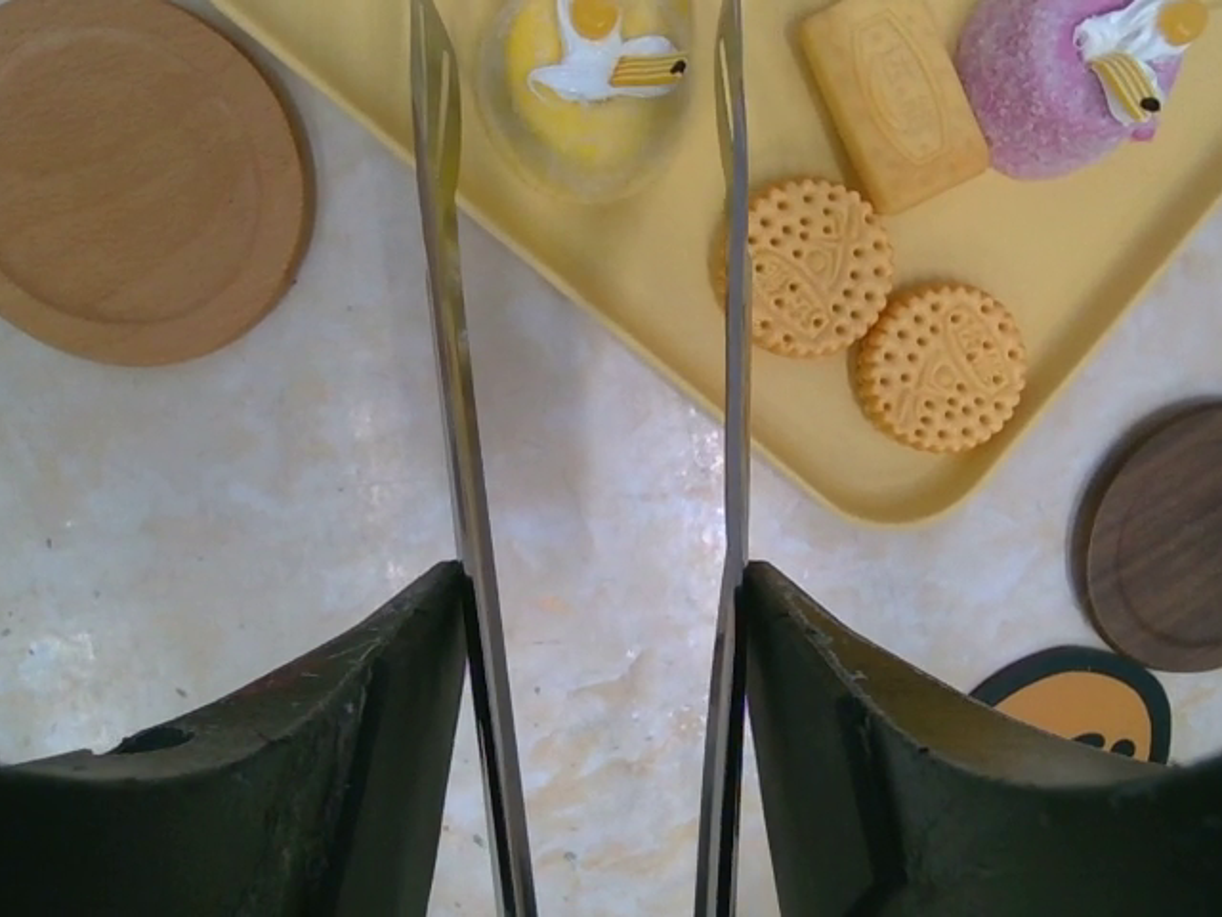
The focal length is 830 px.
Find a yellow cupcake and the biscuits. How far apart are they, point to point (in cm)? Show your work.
Yellow cupcake: pixel (590, 65), depth ≈ 18.5 cm
Biscuits: pixel (812, 268), depth ≈ 22.3 cm
Difference in the image plane ≈ 6.9 cm
Depth difference = 22.3 − 18.5 = 3.8 cm
Straight-line distance = √(difference in the image plane² + depth difference²) = √(6.9² + 3.8²) = 7.9 cm
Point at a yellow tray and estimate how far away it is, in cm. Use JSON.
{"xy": [1039, 230], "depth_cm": 23.8}
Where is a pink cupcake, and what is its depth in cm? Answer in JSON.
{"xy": [1068, 79], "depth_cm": 20.3}
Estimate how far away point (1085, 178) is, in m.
0.24
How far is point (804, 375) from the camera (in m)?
0.24
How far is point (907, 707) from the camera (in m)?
0.08
